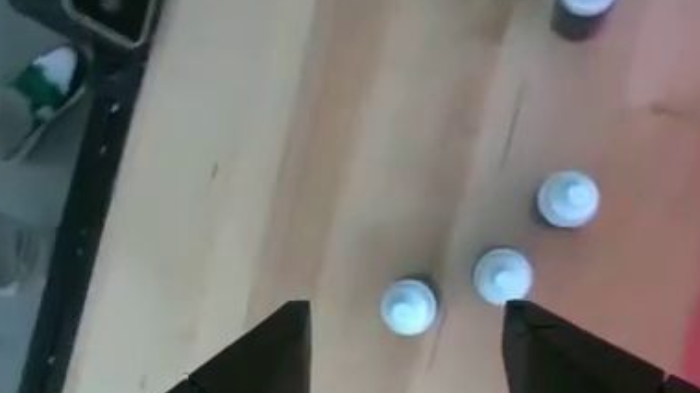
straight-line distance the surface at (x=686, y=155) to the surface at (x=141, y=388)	0.23 metres.
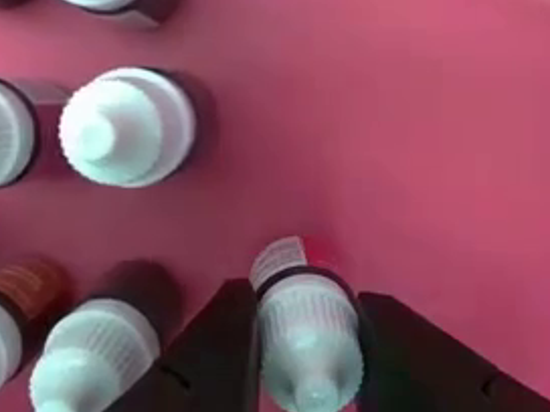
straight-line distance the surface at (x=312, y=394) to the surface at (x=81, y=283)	0.06 metres.
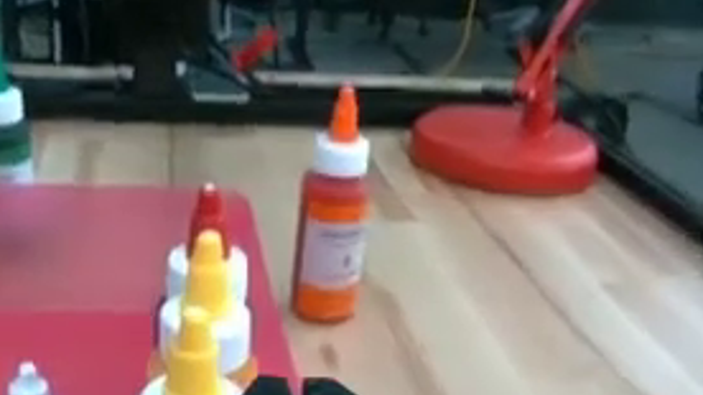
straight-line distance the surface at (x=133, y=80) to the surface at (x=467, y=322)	0.41 metres.
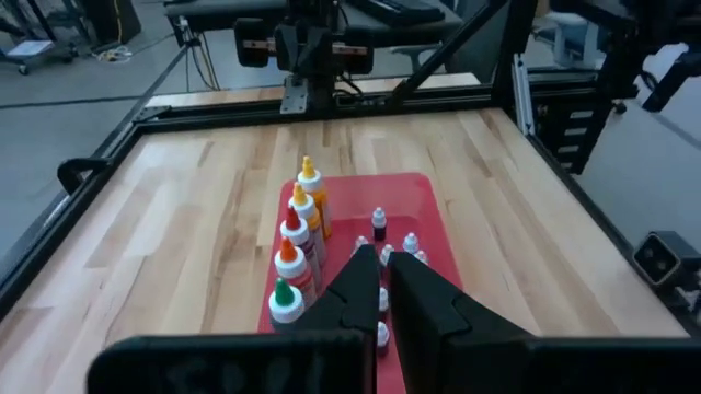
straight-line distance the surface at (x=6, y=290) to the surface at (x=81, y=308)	0.09 metres.
